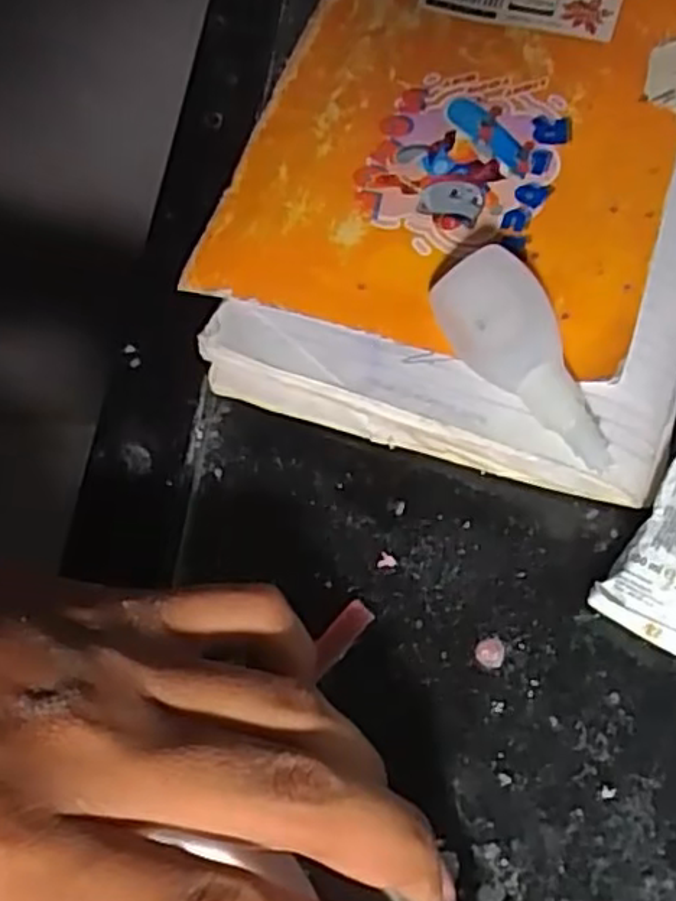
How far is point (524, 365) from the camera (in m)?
0.265
